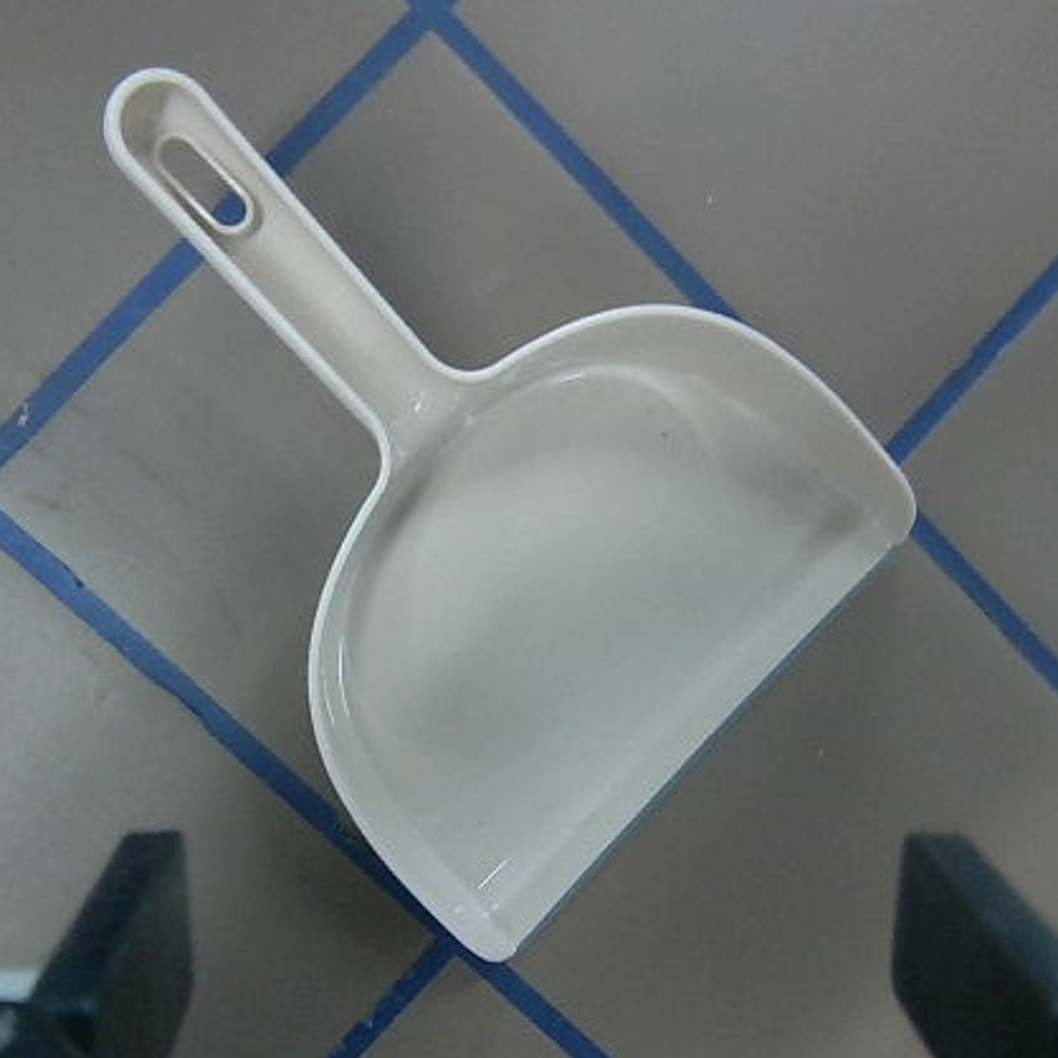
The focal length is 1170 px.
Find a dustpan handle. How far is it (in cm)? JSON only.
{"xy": [170, 137], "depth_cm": 41.9}
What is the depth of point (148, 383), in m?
0.421
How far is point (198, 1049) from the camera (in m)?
0.423
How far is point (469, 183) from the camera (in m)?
0.441
